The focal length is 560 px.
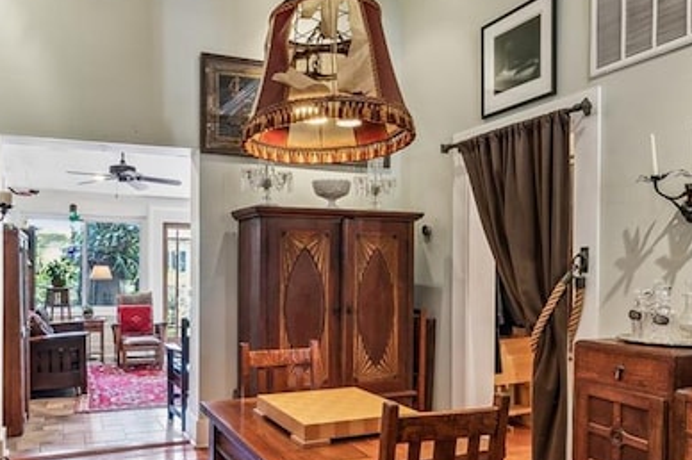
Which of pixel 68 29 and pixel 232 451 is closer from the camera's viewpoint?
pixel 232 451

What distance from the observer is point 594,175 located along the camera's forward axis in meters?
3.22

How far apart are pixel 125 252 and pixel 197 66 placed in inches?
221

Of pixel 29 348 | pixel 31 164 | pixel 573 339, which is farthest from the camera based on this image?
pixel 31 164

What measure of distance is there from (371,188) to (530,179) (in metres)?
1.38

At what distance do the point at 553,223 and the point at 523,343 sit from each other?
198 cm

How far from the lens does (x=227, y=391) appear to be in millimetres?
4034

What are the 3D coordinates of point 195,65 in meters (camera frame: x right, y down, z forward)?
(-1.11, -1.20, 4.08)

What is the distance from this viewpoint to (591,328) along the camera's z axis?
3167 millimetres

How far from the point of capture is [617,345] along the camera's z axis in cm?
256

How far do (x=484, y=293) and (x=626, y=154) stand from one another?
1402mm

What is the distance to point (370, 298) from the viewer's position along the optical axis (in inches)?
159

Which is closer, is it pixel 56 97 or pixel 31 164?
pixel 56 97

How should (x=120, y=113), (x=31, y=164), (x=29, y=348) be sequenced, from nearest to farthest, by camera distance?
(x=120, y=113) < (x=29, y=348) < (x=31, y=164)

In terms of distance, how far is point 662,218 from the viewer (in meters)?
2.91

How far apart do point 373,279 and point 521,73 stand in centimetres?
160

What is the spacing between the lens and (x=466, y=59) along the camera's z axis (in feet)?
13.7

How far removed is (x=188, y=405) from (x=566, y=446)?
261cm

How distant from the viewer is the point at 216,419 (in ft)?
6.85

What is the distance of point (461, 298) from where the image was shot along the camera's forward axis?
4.17m

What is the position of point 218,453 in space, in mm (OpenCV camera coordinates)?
(-519, 910, 2181)

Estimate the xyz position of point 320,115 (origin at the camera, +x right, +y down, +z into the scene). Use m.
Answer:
(-0.09, -0.36, 1.82)

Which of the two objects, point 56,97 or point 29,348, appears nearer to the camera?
point 56,97
